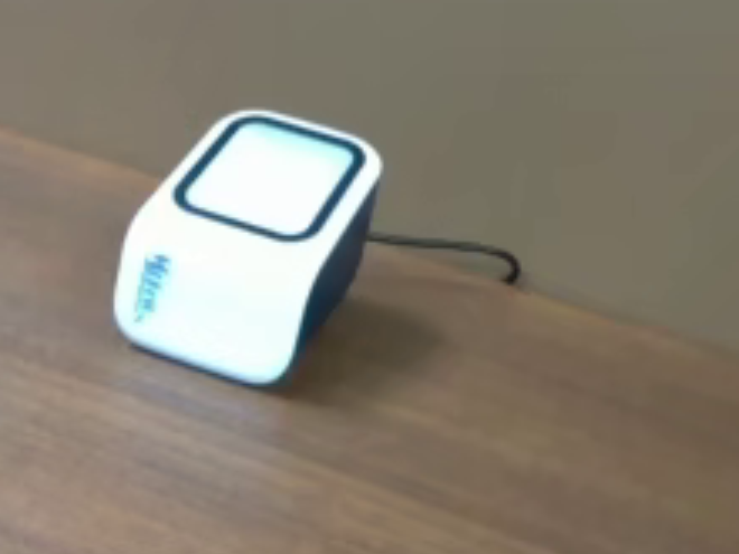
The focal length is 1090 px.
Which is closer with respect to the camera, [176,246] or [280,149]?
[176,246]

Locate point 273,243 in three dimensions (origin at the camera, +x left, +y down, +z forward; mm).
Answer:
(41, -15, 483)

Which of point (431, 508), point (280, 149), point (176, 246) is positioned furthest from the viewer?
point (280, 149)

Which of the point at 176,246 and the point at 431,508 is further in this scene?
the point at 176,246

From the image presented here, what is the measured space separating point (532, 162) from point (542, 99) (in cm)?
3.7

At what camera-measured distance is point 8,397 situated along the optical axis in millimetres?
458

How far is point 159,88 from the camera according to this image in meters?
0.68

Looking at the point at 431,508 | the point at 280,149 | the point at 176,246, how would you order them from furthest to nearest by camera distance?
the point at 280,149
the point at 176,246
the point at 431,508

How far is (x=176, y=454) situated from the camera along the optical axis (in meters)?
0.44

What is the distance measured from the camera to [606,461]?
0.49 metres

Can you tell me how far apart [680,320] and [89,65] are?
392 millimetres

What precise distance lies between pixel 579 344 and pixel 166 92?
295mm

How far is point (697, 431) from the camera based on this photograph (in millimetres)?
525

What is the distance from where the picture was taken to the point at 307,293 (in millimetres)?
477

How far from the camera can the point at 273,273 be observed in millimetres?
475

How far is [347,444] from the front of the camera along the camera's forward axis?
1.533 feet

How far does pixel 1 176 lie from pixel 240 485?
1.040ft

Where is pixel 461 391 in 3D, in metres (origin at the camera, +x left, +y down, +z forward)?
(-0.045, 0.055, 0.521)

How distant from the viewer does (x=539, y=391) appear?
21.01 inches

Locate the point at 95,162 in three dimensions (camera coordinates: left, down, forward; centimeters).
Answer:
(17.1, -7.2, 69.9)

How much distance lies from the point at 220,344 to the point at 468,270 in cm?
20.7

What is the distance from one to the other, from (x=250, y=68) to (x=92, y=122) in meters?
0.12
